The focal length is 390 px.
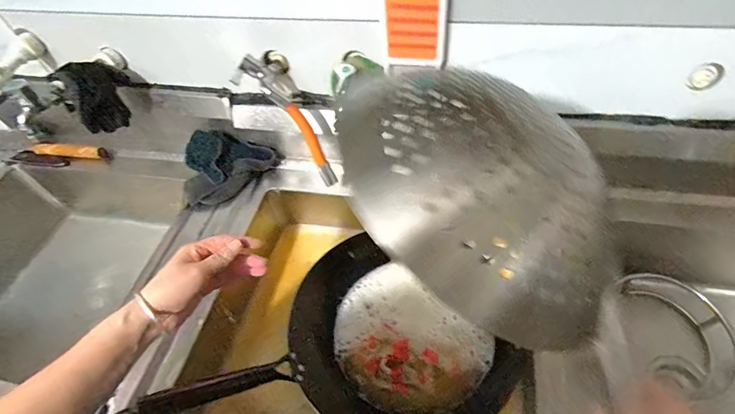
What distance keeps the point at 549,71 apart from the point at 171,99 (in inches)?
28.20

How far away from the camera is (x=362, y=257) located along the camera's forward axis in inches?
31.95

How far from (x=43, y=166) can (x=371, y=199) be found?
2.542 ft

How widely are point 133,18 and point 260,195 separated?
36.2 centimetres

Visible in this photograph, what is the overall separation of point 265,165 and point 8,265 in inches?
26.56

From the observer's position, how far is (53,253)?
996mm

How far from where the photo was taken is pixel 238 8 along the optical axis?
2.562 ft

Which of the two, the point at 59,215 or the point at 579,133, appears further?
the point at 59,215

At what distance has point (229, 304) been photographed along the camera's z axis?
31.95 inches

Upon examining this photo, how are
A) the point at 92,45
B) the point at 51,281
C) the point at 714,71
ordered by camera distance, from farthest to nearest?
the point at 51,281 > the point at 92,45 > the point at 714,71

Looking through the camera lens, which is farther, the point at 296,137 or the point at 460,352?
the point at 296,137

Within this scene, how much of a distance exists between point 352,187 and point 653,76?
569mm

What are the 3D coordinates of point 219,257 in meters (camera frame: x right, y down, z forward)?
(-0.177, 0.062, 0.481)

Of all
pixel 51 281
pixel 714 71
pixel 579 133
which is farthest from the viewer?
pixel 51 281

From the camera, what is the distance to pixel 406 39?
2.004 feet

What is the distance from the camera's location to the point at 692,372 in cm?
67.9

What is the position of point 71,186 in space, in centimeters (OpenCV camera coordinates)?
(-70.8, -4.8, 99.1)

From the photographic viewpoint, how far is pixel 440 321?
72.8cm

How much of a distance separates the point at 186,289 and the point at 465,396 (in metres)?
0.476

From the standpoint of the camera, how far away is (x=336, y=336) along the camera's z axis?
74.6 cm

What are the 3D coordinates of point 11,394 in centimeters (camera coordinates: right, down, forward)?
(-33.5, 17.8, 39.1)

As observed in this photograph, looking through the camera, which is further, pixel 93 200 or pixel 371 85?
pixel 93 200

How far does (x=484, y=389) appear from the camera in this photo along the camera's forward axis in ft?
2.109
